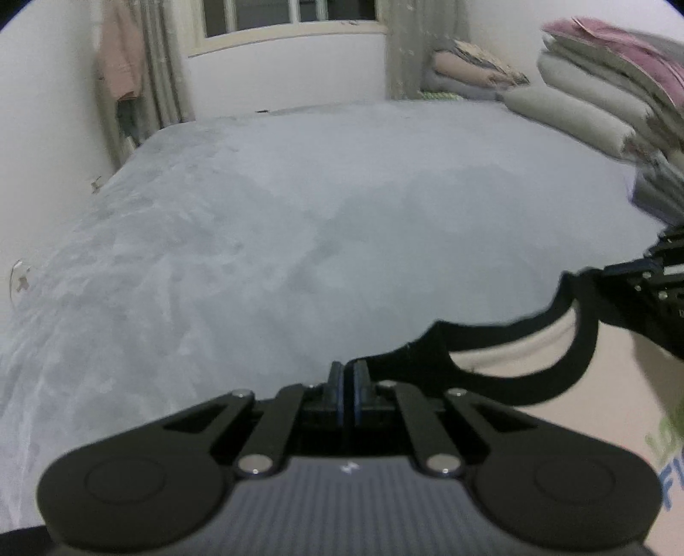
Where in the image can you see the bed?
[299, 213]

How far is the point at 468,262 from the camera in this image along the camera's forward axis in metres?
0.274

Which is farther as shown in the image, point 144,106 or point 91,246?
point 144,106

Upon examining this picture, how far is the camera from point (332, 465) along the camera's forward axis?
61 mm

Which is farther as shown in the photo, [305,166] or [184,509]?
[305,166]

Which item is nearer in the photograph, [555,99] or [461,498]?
[461,498]

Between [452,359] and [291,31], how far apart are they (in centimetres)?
240.4

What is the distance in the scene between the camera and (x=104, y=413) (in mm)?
157

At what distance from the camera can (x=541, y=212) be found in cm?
35.3

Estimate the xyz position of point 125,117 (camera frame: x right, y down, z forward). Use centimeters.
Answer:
(-140.0, -110.9, 139.6)

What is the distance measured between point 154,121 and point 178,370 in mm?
2073

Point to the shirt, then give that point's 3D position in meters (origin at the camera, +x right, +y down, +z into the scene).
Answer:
(534,385), at (0.104, 0.050, 0.155)

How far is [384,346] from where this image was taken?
0.670ft

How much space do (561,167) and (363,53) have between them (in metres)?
2.023

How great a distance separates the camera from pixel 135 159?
0.710 metres

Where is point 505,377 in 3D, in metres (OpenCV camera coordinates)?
(0.086, 0.045, 0.159)

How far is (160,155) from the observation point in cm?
68.3

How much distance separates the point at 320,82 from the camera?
6.227 feet

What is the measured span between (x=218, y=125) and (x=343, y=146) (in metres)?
0.593
